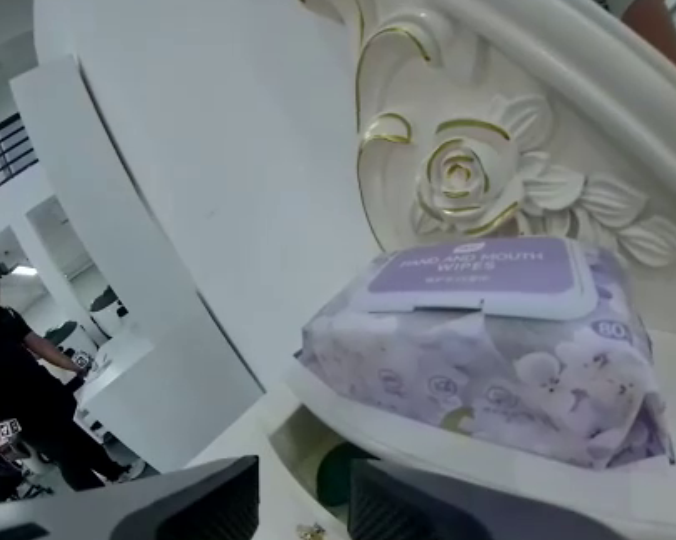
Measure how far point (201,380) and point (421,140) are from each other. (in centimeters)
101.7cm
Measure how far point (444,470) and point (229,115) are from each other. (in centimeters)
41.0cm
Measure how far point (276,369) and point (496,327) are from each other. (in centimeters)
74.9cm
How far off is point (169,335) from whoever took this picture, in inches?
30.0in
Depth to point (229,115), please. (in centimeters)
30.3cm
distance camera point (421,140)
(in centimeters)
16.0cm
